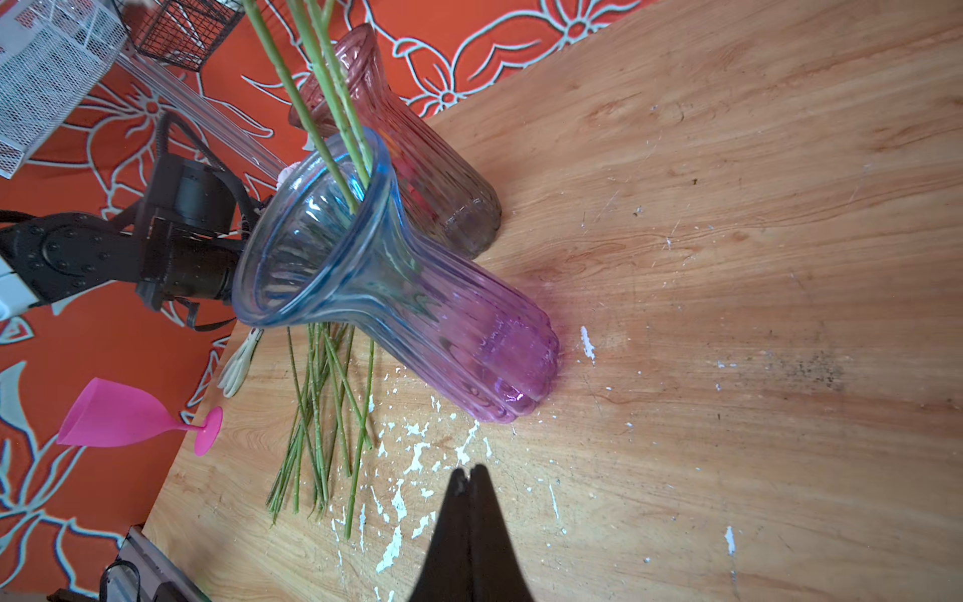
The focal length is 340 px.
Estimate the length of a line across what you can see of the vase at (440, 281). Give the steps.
True span ≈ 20.7 cm
Opposite edges: (265, 209), (550, 327)
Span in the image = √((550 − 265)² + (327 − 209)²) = 308 px
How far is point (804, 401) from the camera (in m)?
0.20
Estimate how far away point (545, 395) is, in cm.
26.8
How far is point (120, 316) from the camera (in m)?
0.61
